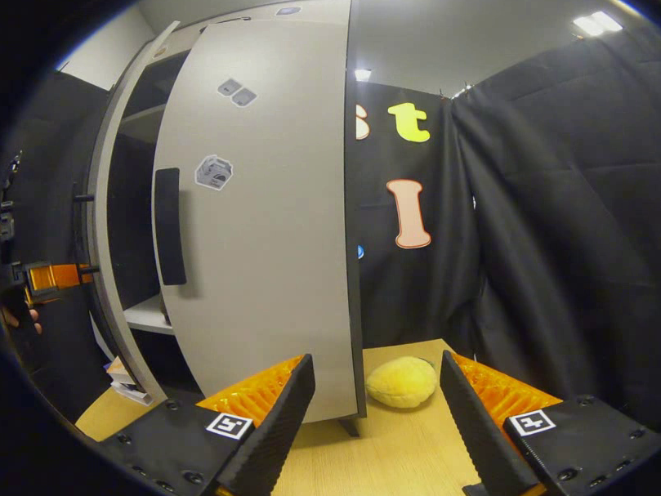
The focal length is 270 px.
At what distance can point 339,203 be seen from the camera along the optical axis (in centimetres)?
34.0

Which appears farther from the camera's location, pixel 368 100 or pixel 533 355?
pixel 368 100

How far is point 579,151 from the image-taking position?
1.494ft

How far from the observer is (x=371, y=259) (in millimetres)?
1050

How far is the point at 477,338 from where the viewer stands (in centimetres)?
98.4

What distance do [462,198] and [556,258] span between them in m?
0.535

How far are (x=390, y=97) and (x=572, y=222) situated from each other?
3.341 ft

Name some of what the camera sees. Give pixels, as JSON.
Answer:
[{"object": "white shelf", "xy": [145, 317]}, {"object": "wooden floor", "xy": [383, 472]}]

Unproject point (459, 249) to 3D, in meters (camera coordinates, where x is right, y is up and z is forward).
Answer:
(0.555, -0.008, 1.035)

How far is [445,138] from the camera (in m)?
1.057

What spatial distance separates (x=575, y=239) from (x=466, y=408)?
0.800m

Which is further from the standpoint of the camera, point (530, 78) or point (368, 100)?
point (368, 100)

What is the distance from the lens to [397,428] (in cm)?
42.4

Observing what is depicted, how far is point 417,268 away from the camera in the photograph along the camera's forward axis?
3.531ft

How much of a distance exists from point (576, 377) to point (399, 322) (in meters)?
0.802

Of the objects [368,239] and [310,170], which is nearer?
[310,170]

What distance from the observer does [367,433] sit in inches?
16.66

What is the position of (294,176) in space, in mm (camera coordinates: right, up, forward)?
(-48, 102, 319)
